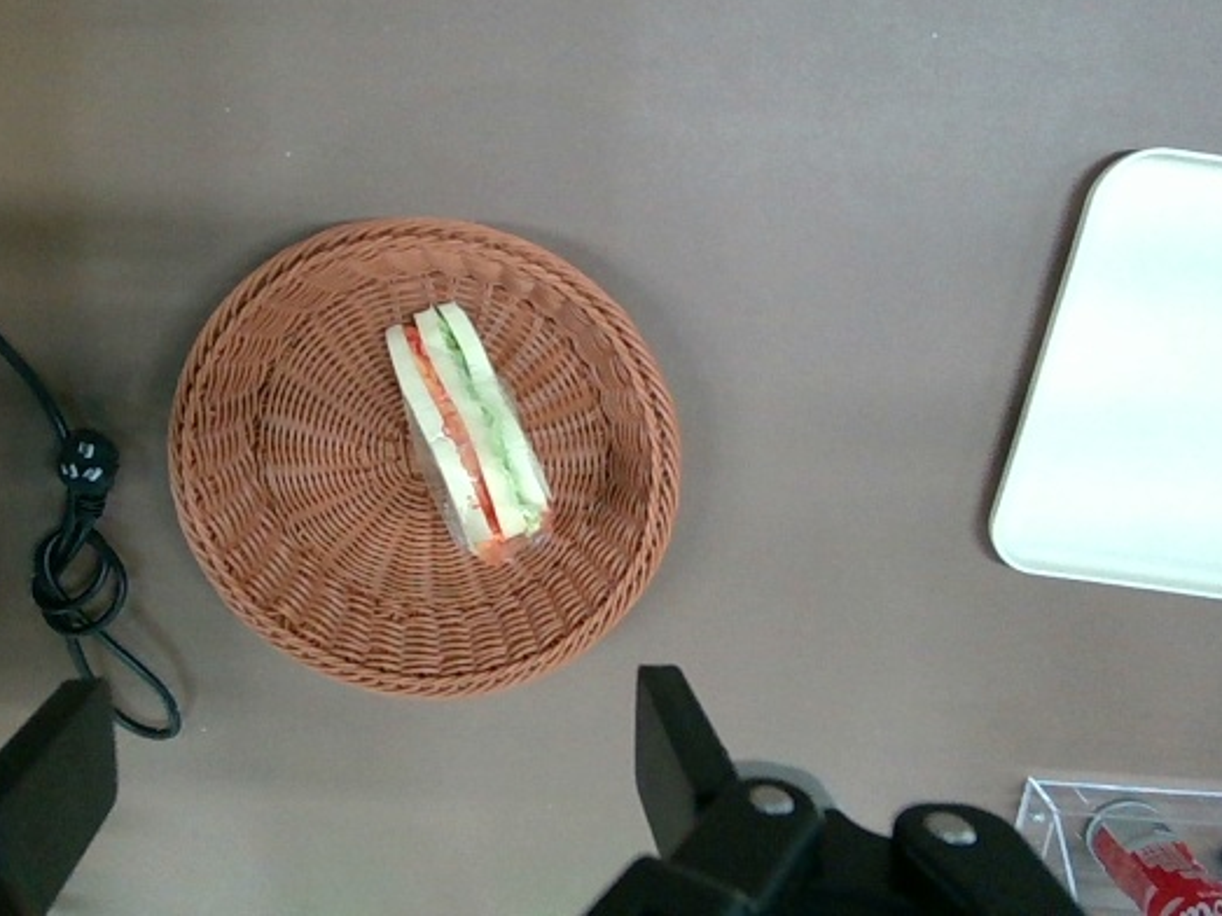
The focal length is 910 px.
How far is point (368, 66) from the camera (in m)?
0.52
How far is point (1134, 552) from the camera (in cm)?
57.5
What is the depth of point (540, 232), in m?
0.54
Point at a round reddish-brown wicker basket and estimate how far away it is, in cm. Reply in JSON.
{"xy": [316, 531], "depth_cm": 57.7}
